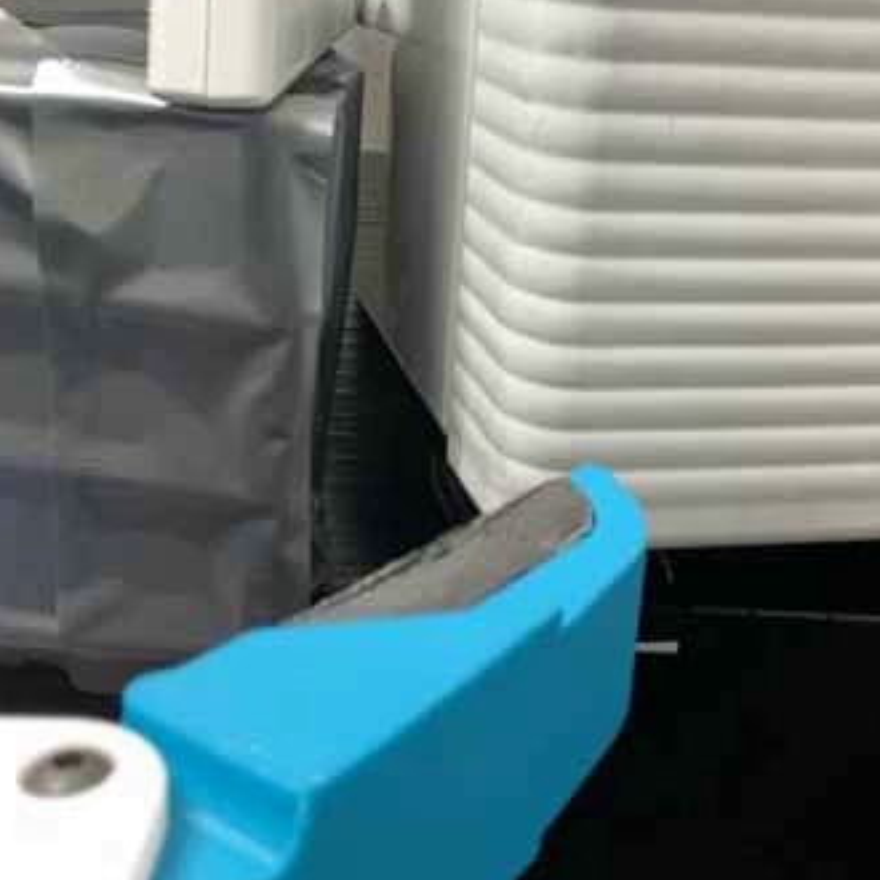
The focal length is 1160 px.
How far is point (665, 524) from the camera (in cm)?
20.1
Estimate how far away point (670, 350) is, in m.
0.190
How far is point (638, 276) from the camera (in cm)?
18.6
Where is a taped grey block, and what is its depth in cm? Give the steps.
Location: (84, 377)
Opposite edges: (55, 663), (101, 25)
Size in the image = √((101 − 55)² + (663 − 25)²) = 640 px
Actual size ≈ 12.4 cm
Distance = focal length × actual size / size in the image = 1160 × 12.4 / 640 = 22.5 cm
